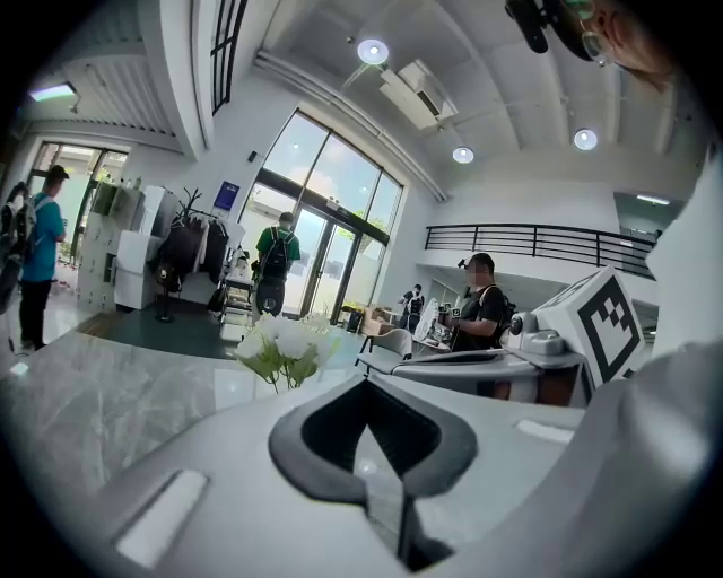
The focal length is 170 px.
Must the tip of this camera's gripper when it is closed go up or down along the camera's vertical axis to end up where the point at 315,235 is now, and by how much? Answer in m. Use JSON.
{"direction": "up", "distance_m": 1.243}

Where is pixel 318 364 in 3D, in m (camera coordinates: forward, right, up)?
(0.208, -0.058, -0.096)

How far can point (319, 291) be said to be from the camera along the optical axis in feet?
12.166

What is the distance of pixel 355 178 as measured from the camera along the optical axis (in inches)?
144.92

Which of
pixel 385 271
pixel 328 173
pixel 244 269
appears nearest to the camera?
pixel 244 269

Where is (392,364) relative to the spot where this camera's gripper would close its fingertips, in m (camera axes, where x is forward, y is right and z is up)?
(1.478, 0.284, -0.671)

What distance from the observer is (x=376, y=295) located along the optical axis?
14.495ft

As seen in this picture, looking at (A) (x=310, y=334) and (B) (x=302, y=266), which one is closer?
(A) (x=310, y=334)

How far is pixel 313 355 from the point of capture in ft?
0.659

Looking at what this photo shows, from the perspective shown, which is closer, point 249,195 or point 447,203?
point 249,195

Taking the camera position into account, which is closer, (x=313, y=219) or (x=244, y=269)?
(x=244, y=269)

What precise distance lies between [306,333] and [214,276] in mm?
2862

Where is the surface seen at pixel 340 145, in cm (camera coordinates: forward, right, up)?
(328.9, -52.5, 344.7)

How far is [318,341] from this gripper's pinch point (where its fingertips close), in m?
0.123

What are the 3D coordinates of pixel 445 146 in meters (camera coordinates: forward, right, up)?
(3.748, 2.381, 4.170)

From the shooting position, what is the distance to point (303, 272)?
3.476 m

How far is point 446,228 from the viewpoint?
4.565m

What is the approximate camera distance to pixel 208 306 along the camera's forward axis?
206.9cm

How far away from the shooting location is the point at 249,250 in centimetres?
280.3

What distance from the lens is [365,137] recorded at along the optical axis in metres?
3.275

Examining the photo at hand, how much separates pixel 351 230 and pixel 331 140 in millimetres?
2231

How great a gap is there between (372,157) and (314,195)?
6.434ft

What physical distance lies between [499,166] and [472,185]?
1.006 metres

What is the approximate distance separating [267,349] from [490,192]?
5.714 m

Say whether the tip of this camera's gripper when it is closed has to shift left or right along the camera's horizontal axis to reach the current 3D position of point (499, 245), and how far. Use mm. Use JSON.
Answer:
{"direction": "right", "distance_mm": 3338}

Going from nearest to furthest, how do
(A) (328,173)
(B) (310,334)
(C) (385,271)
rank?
(B) (310,334)
(A) (328,173)
(C) (385,271)

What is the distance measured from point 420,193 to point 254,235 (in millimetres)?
4644
